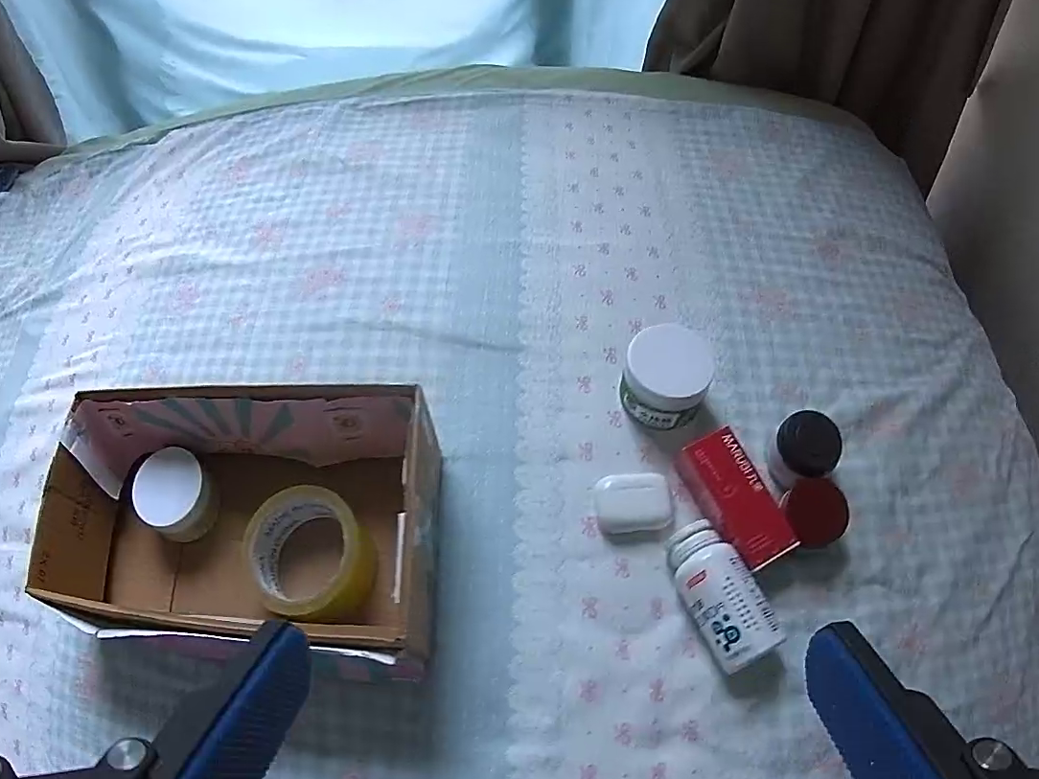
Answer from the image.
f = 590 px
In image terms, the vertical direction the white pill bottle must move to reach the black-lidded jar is up.
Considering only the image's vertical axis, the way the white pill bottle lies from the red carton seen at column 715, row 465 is down.
